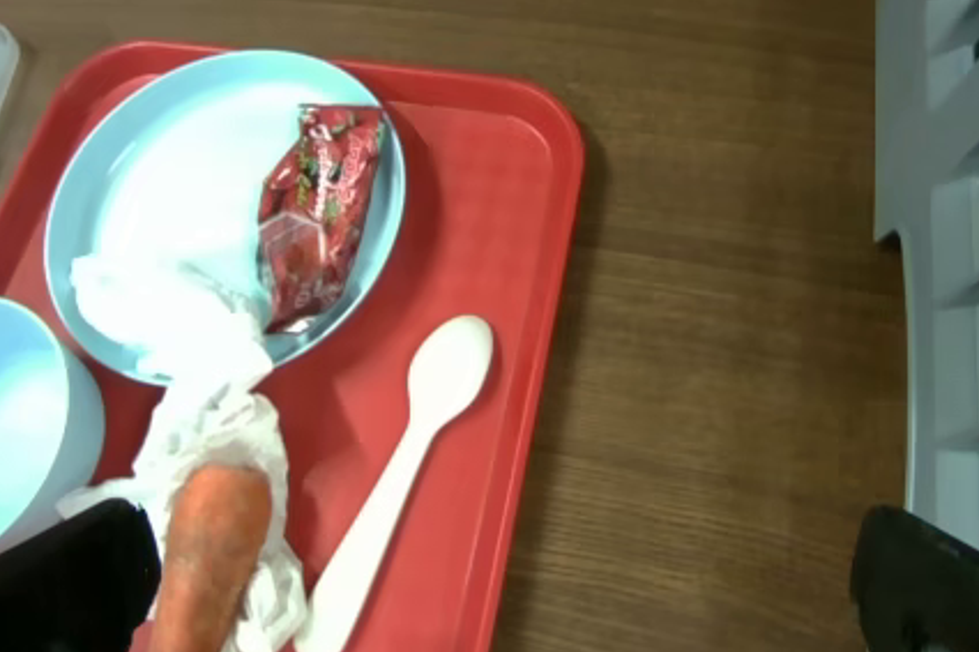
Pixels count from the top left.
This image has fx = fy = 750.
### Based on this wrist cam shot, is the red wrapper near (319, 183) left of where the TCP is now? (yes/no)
Yes

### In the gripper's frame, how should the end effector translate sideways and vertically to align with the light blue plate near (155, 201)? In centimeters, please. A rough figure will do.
The in-plane displacement from the gripper axis to the light blue plate near (155, 201) amounts to 18 centimeters left and 6 centimeters down.

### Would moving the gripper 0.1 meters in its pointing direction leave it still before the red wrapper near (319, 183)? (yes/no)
Yes

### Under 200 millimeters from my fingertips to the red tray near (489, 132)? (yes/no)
No

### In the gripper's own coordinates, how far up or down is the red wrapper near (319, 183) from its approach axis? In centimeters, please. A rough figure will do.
The TCP, moving up or down in the end effector's frame to center on the red wrapper near (319, 183), needs to go 4 centimeters down.

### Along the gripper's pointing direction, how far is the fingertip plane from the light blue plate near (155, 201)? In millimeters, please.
About 297 millimeters.

